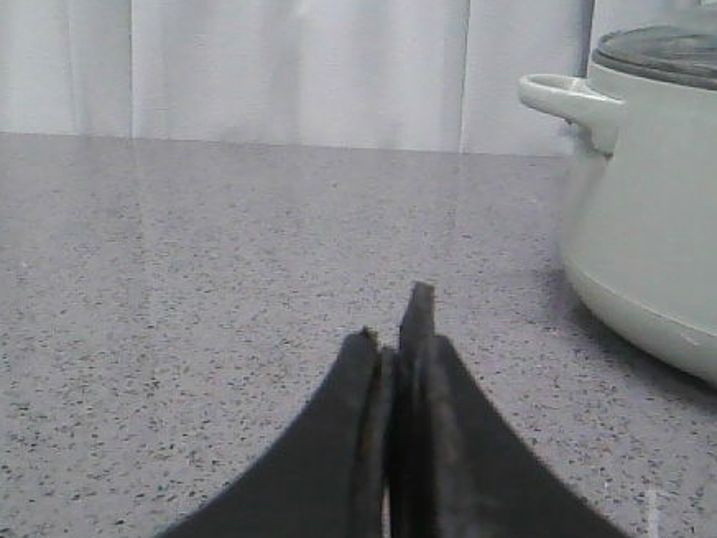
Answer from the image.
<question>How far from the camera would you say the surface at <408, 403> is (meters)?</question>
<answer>About 0.119 m.</answer>
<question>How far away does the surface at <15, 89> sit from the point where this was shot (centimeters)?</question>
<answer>About 77.7 cm.</answer>
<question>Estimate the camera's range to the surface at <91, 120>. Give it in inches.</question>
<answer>About 30.8 in.</answer>
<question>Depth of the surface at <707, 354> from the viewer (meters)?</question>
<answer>About 0.322 m.</answer>
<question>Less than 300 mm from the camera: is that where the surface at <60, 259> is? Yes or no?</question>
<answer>No.</answer>
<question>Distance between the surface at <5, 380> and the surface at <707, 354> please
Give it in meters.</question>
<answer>About 0.287 m.</answer>
